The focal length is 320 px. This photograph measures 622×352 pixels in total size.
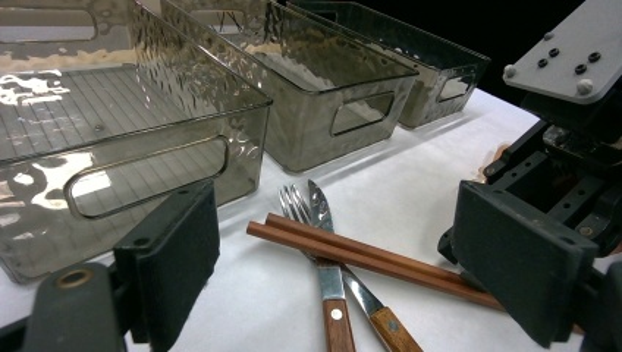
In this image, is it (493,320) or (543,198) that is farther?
(543,198)

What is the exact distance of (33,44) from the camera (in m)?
0.307

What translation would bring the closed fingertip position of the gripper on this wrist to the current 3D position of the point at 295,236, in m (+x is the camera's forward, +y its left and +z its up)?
(0.085, 0.019, -0.030)

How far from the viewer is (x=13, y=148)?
0.228 metres

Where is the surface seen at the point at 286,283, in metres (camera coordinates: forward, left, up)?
(0.189, 0.014, -0.064)

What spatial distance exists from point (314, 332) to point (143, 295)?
12.8 centimetres

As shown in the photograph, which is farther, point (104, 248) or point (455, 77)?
point (455, 77)

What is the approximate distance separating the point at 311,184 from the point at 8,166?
0.581 feet

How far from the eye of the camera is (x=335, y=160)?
301 mm

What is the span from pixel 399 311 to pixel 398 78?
198 mm

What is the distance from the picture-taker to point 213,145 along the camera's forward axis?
0.187 meters

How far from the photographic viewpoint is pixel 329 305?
0.173 metres

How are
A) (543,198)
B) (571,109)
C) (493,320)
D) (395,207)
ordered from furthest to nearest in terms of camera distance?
(395,207), (543,198), (493,320), (571,109)

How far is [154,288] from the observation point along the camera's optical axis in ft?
0.206

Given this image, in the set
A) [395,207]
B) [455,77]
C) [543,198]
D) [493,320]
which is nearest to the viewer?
[493,320]

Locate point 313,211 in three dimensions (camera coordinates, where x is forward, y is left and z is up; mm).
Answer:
(233, -2, -26)

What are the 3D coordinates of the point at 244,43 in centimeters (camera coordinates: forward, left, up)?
(46.3, 9.7, 19.4)

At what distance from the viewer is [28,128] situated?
0.816ft

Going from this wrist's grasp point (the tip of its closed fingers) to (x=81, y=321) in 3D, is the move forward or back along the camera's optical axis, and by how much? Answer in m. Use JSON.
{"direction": "back", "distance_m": 0.064}

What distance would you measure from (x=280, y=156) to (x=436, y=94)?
213mm

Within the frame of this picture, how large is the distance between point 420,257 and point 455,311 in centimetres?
4.2

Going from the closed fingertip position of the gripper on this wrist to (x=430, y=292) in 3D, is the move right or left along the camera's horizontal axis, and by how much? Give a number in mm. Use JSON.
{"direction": "right", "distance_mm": 68}

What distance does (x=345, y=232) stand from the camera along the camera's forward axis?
23.1 cm

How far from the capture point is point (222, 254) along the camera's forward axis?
197 millimetres

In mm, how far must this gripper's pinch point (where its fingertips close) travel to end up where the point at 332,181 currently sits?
162

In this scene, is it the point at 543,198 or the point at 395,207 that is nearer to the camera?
the point at 543,198

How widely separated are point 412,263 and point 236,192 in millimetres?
128
